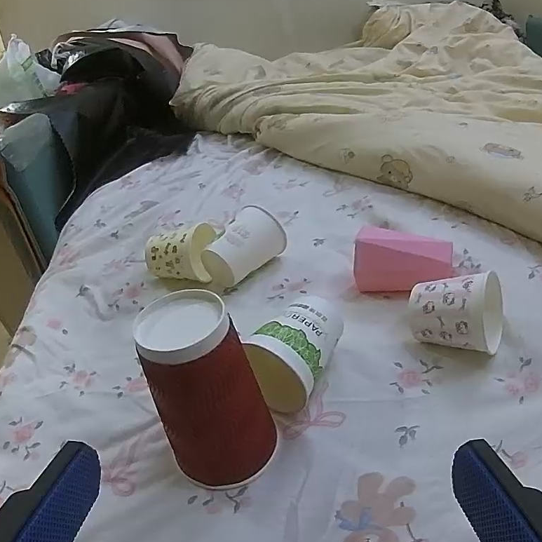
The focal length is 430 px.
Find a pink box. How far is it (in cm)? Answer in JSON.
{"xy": [399, 259], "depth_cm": 40.4}
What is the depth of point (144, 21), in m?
1.318
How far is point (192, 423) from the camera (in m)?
0.265
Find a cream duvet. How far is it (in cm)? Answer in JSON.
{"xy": [539, 151], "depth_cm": 46.5}
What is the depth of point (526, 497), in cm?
8.1
